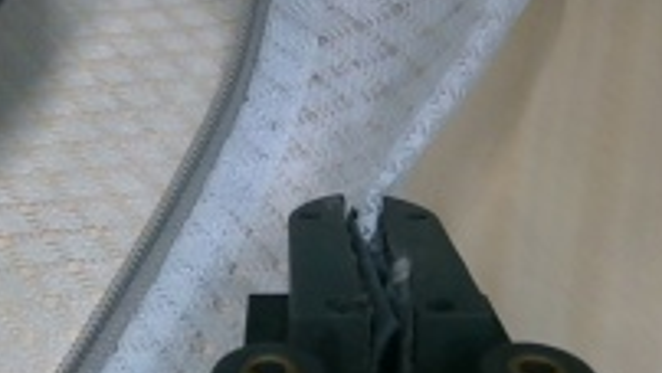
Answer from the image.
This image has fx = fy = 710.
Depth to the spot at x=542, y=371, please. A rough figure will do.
0.07 meters
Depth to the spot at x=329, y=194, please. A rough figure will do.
0.10 meters
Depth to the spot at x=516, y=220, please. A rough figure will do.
0.12 meters
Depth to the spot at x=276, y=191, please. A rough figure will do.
0.11 meters
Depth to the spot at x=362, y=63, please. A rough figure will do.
0.11 meters
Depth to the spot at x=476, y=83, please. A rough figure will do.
0.11 meters
